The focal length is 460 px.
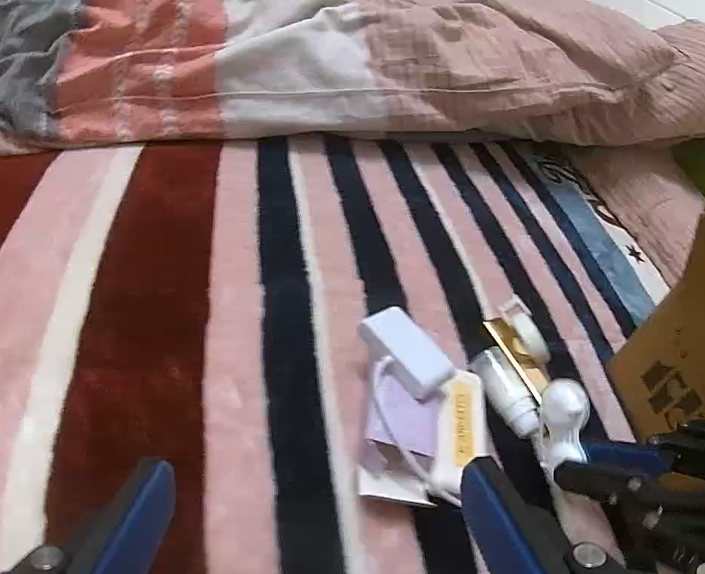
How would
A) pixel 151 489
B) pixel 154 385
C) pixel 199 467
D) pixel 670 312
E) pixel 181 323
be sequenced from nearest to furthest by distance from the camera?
pixel 151 489
pixel 199 467
pixel 154 385
pixel 181 323
pixel 670 312

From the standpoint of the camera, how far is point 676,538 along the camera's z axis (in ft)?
0.40

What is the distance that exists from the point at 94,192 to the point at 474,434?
31.5cm

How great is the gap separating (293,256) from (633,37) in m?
0.51

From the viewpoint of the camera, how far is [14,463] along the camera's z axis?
159mm

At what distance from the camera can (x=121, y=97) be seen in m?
0.35

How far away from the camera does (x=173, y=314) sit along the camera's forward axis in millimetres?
253

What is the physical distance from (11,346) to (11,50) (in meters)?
0.32

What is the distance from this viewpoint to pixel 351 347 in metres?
0.28

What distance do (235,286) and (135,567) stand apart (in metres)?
0.22

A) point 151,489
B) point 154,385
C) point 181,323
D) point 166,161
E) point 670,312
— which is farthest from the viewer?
point 166,161

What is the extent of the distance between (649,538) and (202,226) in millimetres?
320

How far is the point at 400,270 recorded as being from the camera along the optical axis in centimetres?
34.5

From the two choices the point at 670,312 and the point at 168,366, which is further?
the point at 670,312

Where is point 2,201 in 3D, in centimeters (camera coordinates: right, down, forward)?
(-26.2, -7.4, 27.4)

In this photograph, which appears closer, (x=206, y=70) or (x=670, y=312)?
(x=670, y=312)

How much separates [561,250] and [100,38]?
0.50 metres

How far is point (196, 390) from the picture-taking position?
0.729 feet

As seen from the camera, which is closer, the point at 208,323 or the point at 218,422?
the point at 218,422

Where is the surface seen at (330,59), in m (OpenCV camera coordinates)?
(-0.018, -0.224, 0.416)

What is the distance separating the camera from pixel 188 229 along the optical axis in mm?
310

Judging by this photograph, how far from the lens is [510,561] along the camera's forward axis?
78mm

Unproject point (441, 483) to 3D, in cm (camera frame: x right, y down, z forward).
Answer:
(4.6, 9.7, 21.3)
